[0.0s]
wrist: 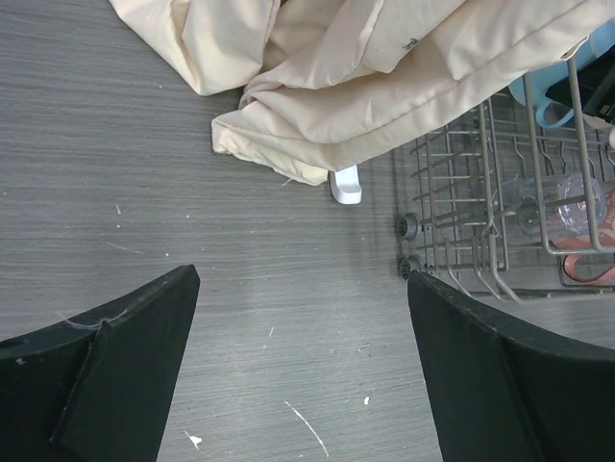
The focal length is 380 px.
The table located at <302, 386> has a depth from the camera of four hundred twelve millimetres.
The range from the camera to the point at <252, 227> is four hundred twenty-one millimetres.
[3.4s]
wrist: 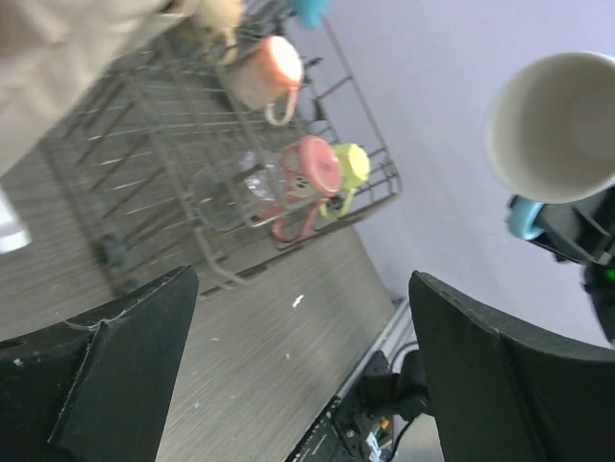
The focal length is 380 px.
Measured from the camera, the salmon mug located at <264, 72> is five hundred sixty-one millimetres away.
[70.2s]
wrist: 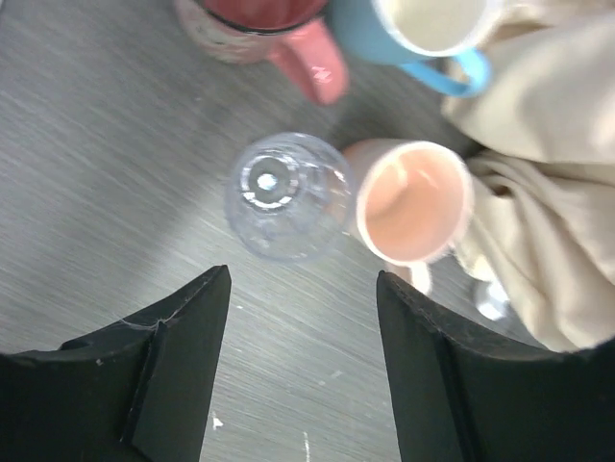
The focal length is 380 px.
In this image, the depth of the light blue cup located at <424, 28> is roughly two hundred fifty-one millimetres.
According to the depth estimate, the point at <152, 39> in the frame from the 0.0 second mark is four hundred two millimetres from the camera.
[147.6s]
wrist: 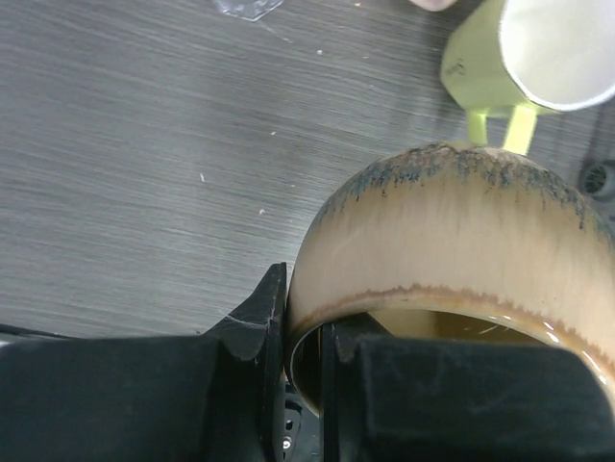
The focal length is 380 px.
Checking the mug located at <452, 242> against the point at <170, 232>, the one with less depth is the mug located at <452, 242>.
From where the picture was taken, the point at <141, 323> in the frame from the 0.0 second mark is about ninety-nine millimetres away.
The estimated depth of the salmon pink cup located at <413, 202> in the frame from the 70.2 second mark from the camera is three hundred twenty-six millimetres.
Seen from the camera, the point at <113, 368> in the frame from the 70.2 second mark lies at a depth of sixty millimetres.
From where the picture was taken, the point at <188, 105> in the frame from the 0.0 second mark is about four hundred twenty millimetres away.
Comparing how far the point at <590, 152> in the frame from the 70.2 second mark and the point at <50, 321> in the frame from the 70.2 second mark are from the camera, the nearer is the point at <590, 152> in the frame from the 70.2 second mark.
